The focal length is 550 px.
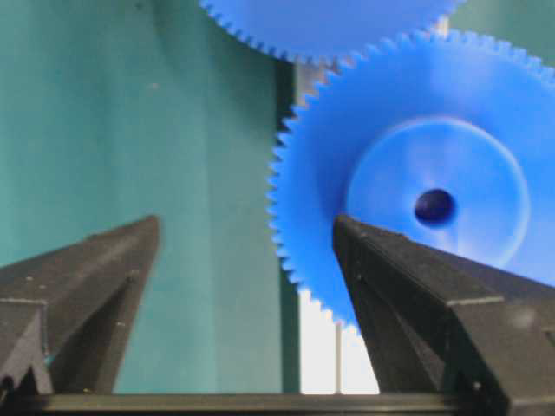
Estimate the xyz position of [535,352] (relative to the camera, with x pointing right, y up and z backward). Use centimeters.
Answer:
(4.2, -2.3, -8.6)

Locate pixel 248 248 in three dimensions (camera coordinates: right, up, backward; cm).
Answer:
(-0.8, -1.9, -23.6)

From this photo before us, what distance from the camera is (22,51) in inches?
9.10

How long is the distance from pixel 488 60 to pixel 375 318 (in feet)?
0.27

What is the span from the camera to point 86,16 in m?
0.23

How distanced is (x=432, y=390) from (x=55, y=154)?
0.601 feet

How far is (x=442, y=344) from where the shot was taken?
0.317 feet

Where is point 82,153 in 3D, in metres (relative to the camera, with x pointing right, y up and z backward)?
(-0.079, 0.022, -0.236)

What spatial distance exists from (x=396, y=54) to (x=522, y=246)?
2.65 inches

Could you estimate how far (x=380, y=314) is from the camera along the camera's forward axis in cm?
13.8

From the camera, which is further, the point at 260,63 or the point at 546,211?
the point at 260,63

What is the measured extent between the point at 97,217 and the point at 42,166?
0.03 metres

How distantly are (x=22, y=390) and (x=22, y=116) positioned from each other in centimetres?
17.4

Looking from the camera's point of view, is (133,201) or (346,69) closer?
(346,69)

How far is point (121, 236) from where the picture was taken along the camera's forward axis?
139mm

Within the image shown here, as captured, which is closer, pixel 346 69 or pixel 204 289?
pixel 346 69

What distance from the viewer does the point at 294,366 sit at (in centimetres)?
24.0

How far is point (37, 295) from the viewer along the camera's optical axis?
0.327 feet

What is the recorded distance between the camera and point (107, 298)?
0.416ft

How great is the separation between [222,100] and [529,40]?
0.399 ft

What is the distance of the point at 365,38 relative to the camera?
0.17 metres
